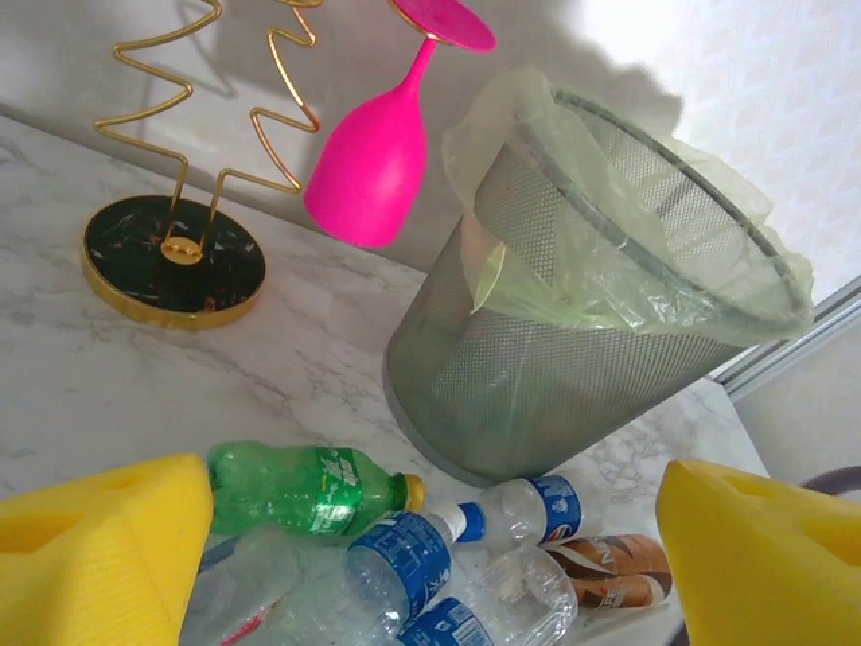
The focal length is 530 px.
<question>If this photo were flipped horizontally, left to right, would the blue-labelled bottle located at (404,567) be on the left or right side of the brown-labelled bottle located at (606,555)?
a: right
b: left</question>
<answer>a</answer>
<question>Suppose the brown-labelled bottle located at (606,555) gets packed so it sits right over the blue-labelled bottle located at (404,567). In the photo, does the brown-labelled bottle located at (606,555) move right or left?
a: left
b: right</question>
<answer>a</answer>
